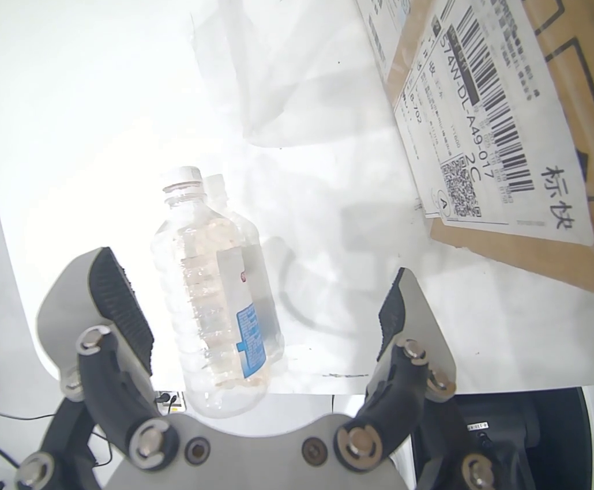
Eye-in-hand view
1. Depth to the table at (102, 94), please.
Close to 22.9 centimeters.
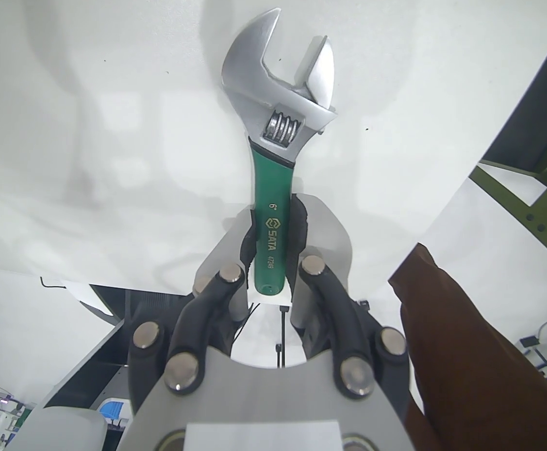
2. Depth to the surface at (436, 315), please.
Close to 43.6 centimeters.
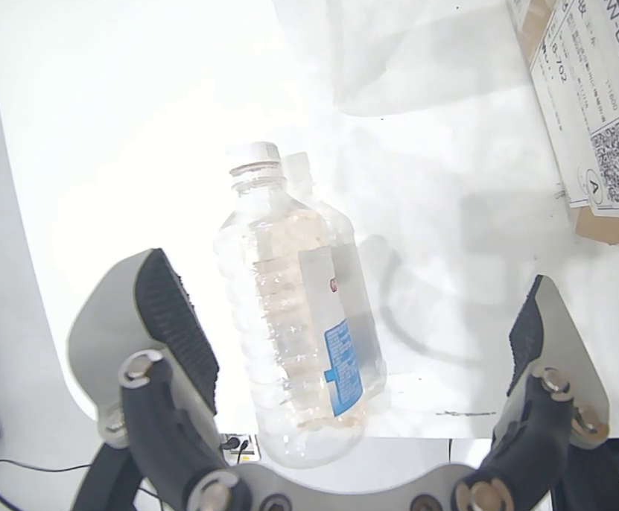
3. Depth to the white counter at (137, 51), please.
Close to 26.7 centimeters.
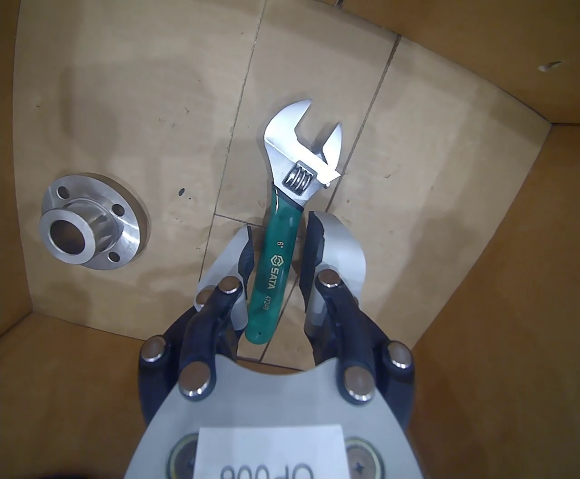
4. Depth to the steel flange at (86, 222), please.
Close to 10.0 centimeters.
